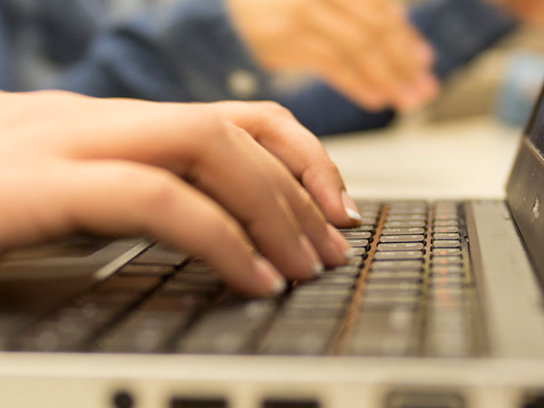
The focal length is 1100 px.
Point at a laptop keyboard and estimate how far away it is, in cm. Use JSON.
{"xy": [299, 319], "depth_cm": 25.2}
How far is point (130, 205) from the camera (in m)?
0.272
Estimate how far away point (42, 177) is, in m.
0.274
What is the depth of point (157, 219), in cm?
27.4
